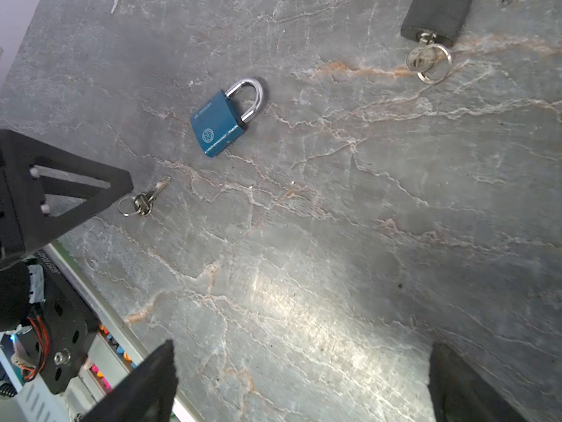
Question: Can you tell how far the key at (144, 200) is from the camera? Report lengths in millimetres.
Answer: That's 267 millimetres.

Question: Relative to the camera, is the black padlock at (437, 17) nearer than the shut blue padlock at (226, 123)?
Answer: yes

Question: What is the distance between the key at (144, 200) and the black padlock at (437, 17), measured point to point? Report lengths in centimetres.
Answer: Looks like 25.6 centimetres.

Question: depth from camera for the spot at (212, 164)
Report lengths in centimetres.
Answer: Approximately 23.8 centimetres.

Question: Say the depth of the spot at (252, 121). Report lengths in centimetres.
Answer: Maybe 22.5 centimetres.

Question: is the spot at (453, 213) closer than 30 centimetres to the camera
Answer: yes

